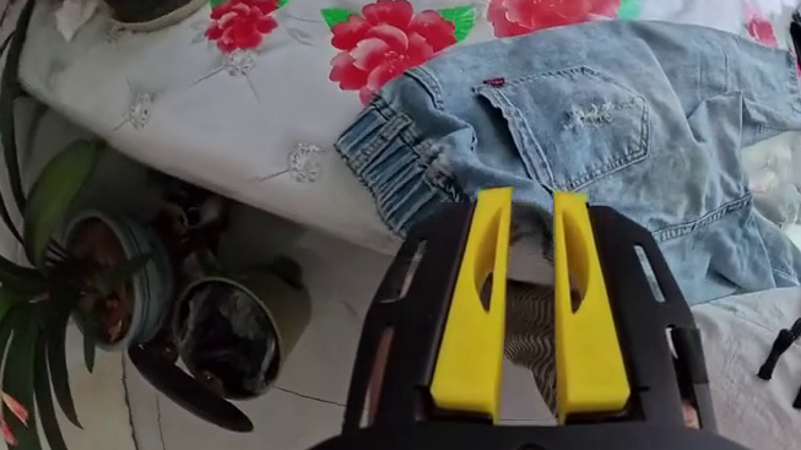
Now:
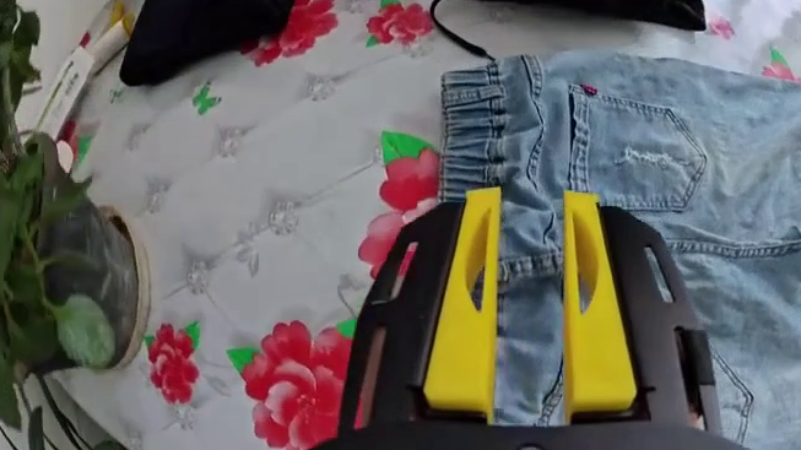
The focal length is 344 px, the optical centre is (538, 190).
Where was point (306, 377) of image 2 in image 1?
[399, 38]
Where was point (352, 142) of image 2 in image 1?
out of view
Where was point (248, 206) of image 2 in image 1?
out of view
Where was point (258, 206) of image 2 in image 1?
out of view
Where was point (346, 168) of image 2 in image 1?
out of view
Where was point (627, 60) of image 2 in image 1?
out of view
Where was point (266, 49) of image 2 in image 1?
out of view
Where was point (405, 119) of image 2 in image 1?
out of view
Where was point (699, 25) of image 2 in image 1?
out of view
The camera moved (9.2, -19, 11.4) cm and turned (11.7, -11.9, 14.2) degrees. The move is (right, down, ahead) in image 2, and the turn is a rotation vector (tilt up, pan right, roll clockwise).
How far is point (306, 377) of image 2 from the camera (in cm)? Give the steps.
Same point in image 1: (399, 38)
Lens distortion: too large to triangulate
Depth ≈ 20.5 cm
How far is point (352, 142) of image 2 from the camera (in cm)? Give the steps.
Same point in image 1: out of view, so can't triangulate
Depth ≈ 27.9 cm
